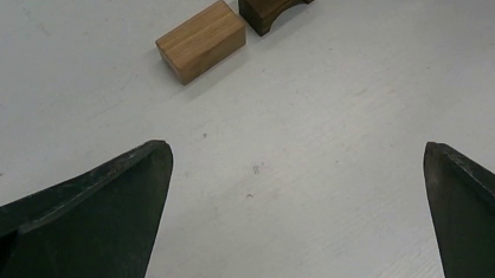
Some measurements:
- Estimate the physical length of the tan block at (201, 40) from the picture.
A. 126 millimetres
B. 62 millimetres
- B
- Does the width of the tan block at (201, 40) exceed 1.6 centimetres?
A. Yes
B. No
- A
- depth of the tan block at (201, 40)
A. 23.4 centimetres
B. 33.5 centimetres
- B
